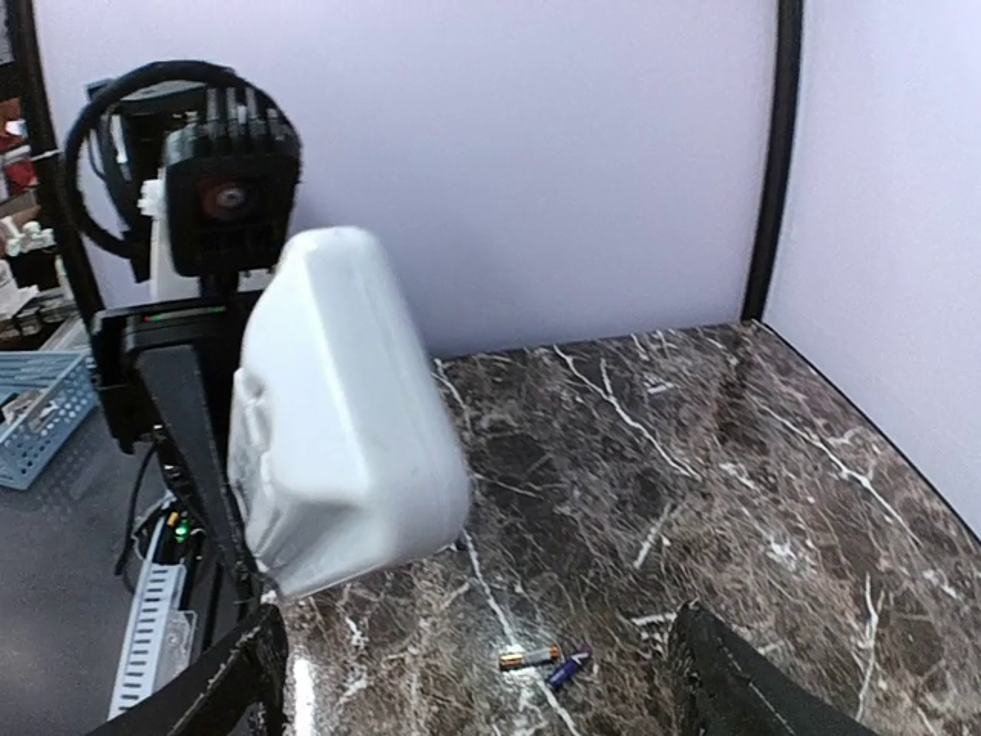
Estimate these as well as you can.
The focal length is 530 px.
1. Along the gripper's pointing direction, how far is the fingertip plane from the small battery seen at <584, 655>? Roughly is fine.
About 155 millimeters.
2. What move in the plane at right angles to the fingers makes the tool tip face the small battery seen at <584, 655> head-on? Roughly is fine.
Right: 78 millimeters and down: 247 millimeters.
